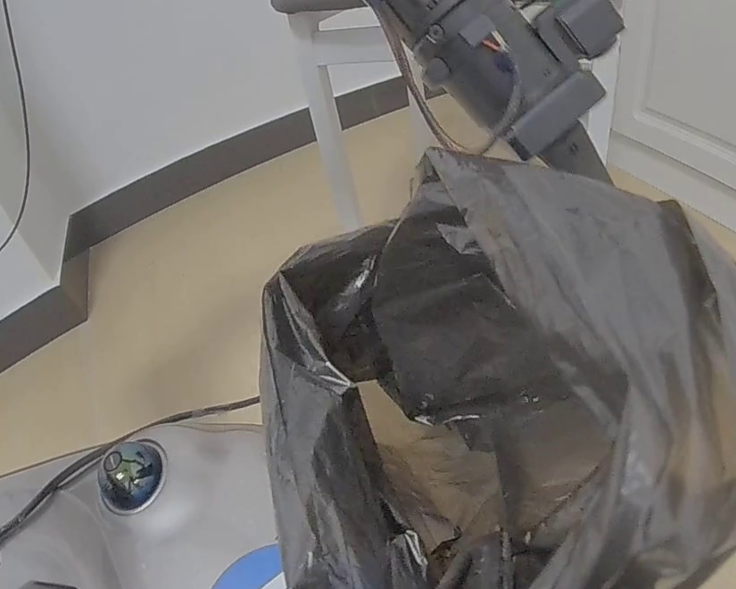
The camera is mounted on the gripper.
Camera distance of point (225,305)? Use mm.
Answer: Estimated at 809 millimetres.
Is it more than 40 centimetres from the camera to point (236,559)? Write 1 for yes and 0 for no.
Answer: 0
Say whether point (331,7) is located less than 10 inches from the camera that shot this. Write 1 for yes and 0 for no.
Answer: 0
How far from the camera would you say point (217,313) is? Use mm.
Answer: The camera is 801 millimetres from point (217,313).
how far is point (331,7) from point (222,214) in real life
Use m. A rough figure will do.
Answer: The distance is about 0.67 metres.
